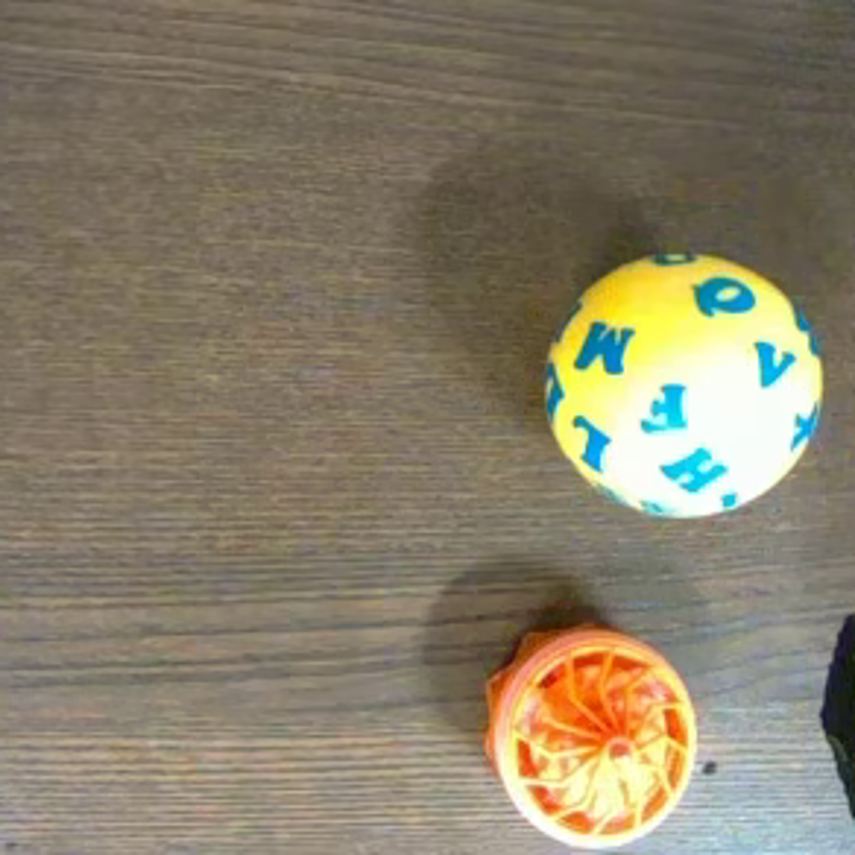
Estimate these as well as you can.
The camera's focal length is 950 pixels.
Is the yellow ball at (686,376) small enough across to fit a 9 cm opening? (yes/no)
Yes
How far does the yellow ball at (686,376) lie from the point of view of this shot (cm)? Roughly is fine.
21 cm
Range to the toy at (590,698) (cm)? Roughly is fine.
24 cm
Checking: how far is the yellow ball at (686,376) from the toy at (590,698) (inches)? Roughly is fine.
3 in
